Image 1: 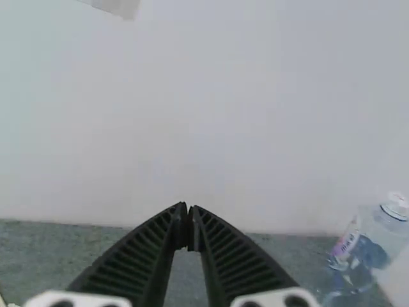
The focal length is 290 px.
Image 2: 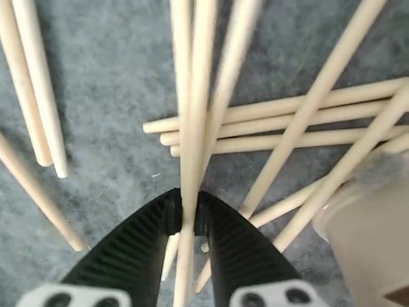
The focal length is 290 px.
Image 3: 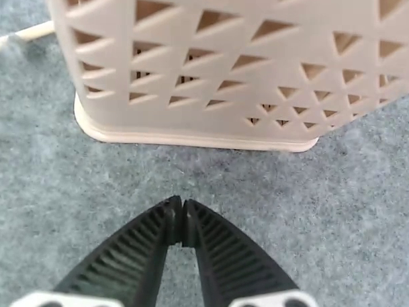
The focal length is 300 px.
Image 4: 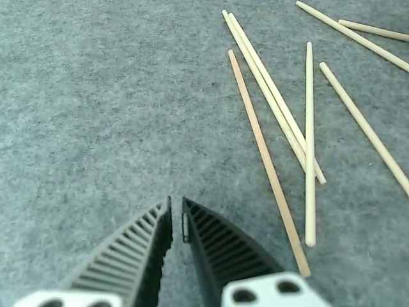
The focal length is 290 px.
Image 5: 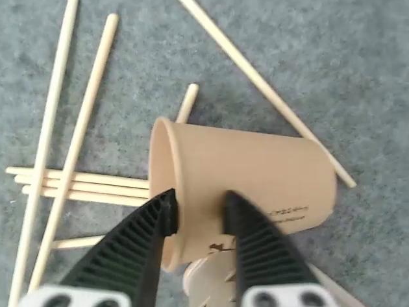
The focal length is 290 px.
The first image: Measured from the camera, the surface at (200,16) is 40.9 centimeters away.
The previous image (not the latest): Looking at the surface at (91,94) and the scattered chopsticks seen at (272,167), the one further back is the surface at (91,94).
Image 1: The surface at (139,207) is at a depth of 53.7 centimeters.
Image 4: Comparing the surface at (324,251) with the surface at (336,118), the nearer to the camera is the surface at (324,251).
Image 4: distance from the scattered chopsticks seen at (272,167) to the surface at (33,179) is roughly 16.2 centimeters
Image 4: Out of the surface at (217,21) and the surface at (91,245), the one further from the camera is the surface at (217,21).
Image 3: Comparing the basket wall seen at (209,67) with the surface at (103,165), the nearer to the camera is the basket wall seen at (209,67).
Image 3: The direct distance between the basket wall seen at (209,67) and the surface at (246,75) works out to 1.4 centimeters.
